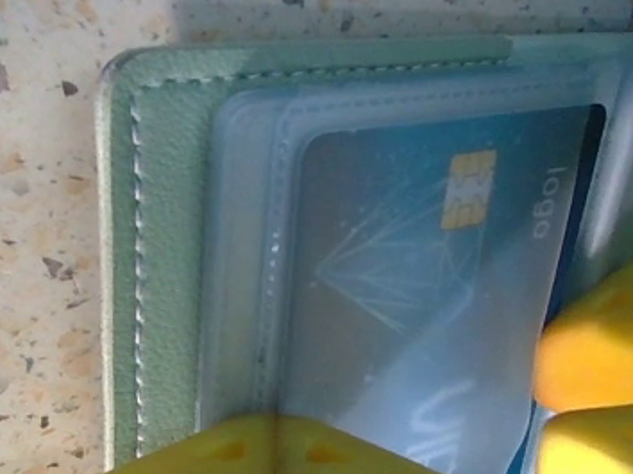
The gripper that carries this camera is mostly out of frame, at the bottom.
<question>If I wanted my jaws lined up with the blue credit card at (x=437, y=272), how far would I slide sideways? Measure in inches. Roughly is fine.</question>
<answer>Right 1 inch</answer>
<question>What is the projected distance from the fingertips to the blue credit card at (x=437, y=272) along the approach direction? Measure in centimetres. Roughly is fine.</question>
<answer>About 2 centimetres</answer>
